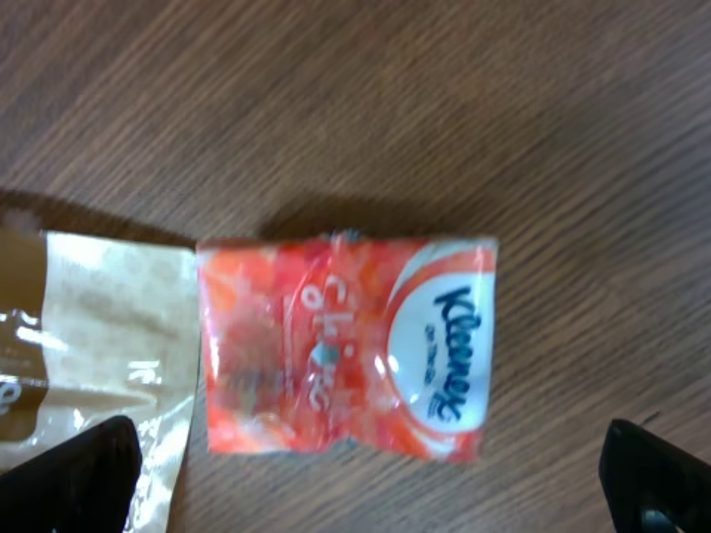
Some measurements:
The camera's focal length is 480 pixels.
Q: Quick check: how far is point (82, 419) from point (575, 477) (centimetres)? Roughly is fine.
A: 15
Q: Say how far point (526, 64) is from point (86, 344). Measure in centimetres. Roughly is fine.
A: 15
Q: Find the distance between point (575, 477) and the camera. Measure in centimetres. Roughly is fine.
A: 14
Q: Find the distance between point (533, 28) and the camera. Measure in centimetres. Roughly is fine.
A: 12
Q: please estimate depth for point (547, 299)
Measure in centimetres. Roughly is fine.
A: 13
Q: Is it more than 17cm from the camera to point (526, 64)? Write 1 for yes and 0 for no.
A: 0
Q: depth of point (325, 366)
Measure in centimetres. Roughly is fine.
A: 11
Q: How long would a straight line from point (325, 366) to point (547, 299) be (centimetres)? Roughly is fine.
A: 6
